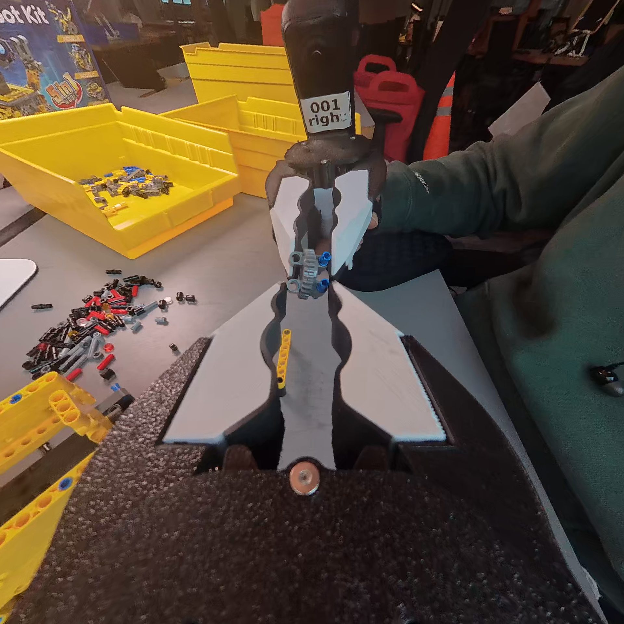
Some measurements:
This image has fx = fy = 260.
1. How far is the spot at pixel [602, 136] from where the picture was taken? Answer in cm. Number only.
24.6
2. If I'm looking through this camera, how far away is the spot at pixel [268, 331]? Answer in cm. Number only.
9.8
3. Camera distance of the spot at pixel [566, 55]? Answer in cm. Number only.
232.4
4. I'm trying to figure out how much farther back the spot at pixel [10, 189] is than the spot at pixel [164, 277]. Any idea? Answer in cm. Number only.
13.2
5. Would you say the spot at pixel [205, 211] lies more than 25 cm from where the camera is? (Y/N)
Y
